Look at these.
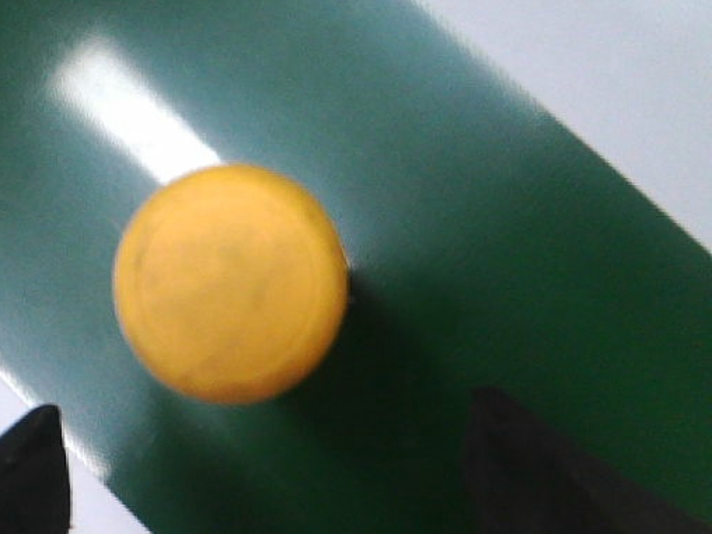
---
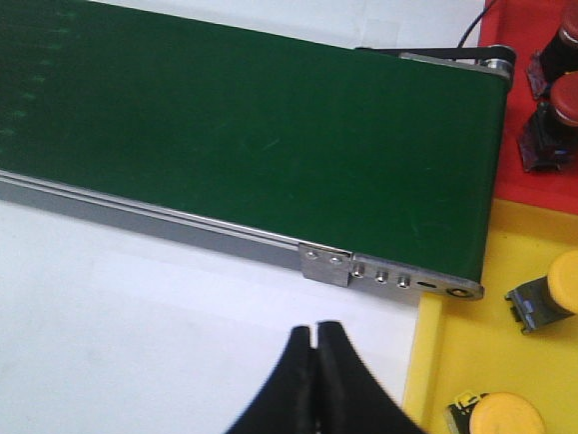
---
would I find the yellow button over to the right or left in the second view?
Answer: right
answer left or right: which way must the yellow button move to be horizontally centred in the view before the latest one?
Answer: right
